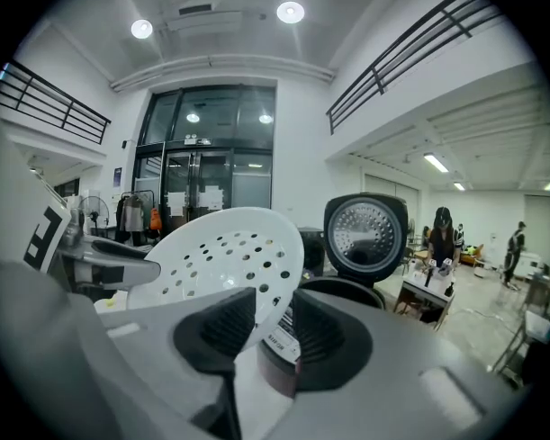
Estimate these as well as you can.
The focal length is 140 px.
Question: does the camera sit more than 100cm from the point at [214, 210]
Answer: Yep

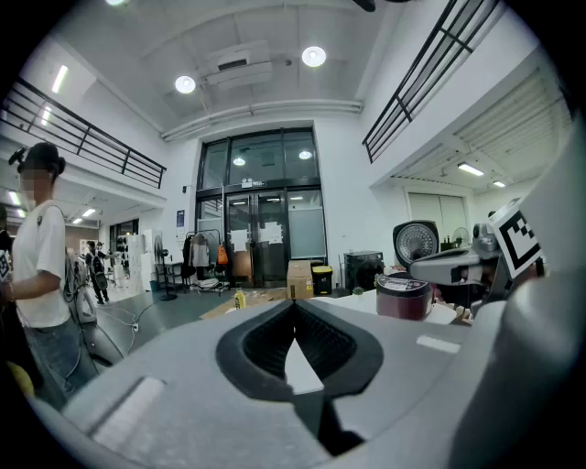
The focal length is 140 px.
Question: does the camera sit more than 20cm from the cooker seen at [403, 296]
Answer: Yep

